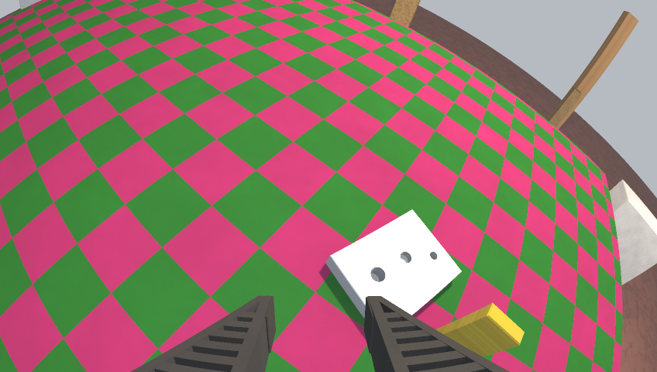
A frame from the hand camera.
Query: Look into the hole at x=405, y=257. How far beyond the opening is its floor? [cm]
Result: 0.5
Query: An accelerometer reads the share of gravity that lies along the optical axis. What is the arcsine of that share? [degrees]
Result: 50
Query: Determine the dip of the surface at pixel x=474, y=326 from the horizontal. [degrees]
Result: 89
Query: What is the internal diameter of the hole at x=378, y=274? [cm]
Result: 1.1
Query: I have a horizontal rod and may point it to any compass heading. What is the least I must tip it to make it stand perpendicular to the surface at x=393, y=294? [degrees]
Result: 90
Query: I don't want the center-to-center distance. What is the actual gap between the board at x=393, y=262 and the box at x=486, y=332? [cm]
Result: 2.1
